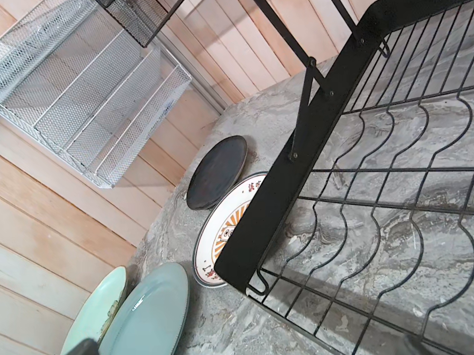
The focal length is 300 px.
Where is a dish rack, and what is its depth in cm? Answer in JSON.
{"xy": [117, 91], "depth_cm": 67.0}
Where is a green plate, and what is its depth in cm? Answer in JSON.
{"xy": [141, 338], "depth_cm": 45.8}
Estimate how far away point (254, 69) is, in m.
0.76
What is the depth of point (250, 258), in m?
0.33
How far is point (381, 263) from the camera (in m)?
0.27
